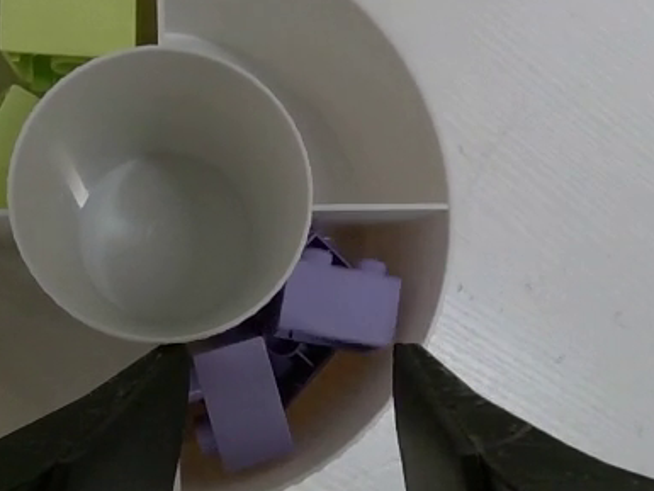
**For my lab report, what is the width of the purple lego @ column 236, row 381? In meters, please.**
0.019 meters

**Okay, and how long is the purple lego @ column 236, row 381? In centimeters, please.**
3.2 centimeters

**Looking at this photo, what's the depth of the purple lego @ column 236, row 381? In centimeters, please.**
17.3 centimeters

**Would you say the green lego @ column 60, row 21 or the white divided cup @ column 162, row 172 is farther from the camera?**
the white divided cup

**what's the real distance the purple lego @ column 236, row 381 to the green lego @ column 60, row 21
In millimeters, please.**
99 millimeters

